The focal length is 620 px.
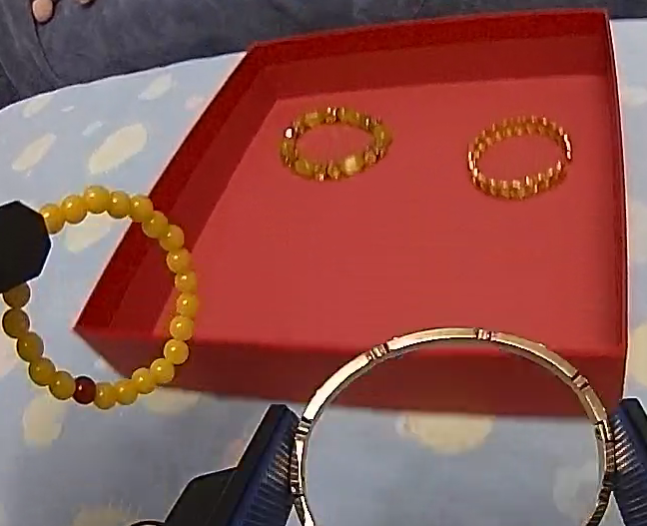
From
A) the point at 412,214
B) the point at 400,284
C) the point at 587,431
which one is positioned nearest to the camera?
the point at 587,431

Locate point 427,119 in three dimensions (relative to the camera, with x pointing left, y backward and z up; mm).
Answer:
(-63, -371, 89)

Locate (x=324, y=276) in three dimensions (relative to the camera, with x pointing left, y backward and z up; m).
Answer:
(-0.001, -0.312, -0.007)

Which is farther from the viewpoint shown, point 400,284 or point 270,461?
point 400,284

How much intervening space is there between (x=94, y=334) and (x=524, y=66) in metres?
0.292

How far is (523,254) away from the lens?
27.8 centimetres

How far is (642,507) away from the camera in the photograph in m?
0.088

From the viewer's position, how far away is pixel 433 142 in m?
0.355

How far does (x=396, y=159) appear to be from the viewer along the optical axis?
1.165 ft

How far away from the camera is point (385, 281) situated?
29.6 centimetres

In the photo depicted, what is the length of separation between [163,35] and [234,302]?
2.686ft

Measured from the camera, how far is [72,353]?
343 mm

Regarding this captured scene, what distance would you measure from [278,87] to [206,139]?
0.292ft

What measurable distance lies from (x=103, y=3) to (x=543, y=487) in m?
1.120

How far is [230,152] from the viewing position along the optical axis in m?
0.395

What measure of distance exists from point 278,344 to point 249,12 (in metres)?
0.815

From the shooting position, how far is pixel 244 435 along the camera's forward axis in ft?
0.876

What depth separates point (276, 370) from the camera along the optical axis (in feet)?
0.800

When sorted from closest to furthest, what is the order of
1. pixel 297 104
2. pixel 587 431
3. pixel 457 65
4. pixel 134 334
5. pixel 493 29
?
pixel 587 431
pixel 134 334
pixel 493 29
pixel 457 65
pixel 297 104

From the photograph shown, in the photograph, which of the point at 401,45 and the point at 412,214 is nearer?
the point at 412,214

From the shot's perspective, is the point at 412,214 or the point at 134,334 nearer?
the point at 134,334

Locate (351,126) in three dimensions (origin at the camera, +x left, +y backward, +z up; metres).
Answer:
(-0.017, -0.391, 0.087)

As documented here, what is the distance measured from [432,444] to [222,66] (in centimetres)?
40.3
